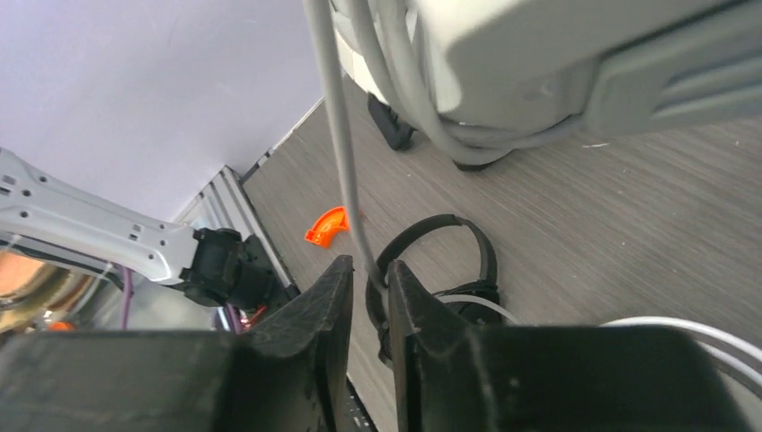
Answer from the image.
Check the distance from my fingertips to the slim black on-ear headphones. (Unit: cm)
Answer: 31.0cm
